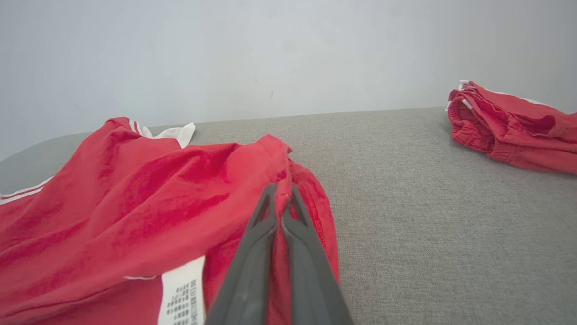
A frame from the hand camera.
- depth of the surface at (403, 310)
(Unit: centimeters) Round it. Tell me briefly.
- It's about 14 cm away.
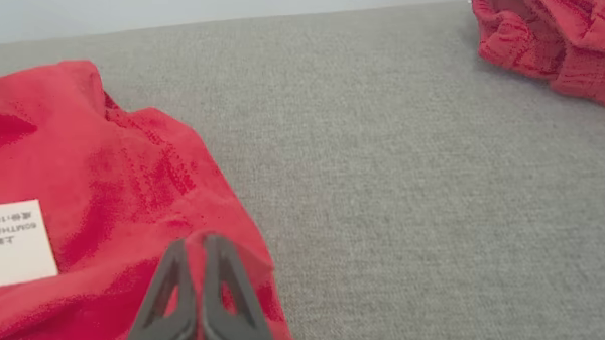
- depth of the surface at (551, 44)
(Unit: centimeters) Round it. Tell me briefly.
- It's about 27 cm away.
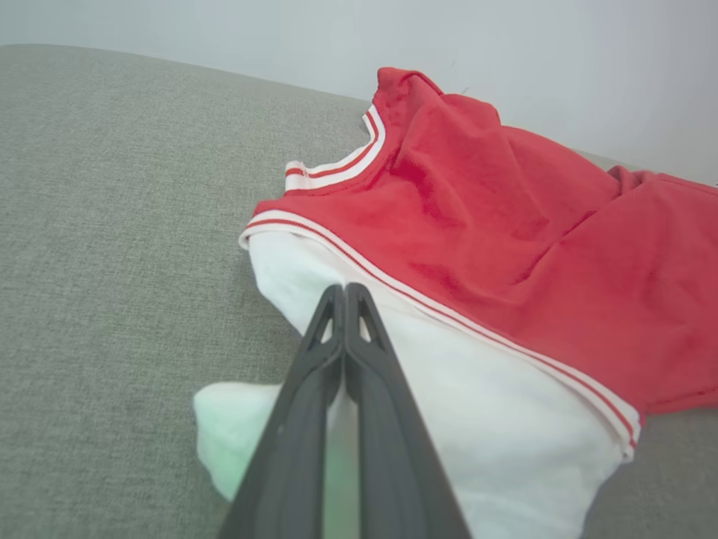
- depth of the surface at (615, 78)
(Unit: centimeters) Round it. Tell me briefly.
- It's about 63 cm away.
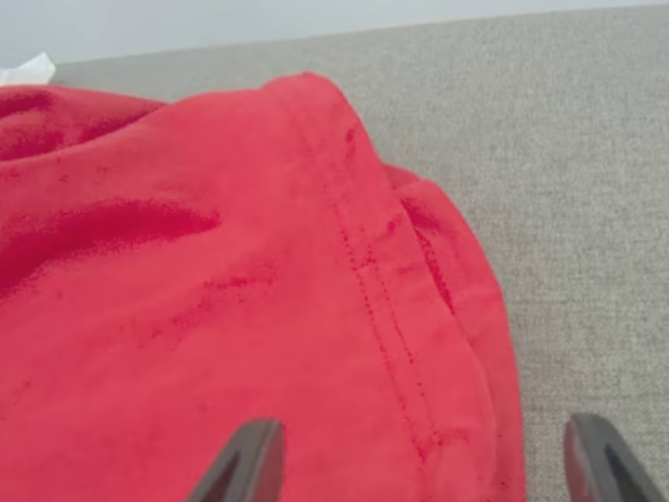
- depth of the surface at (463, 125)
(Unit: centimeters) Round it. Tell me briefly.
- It's about 27 cm away.
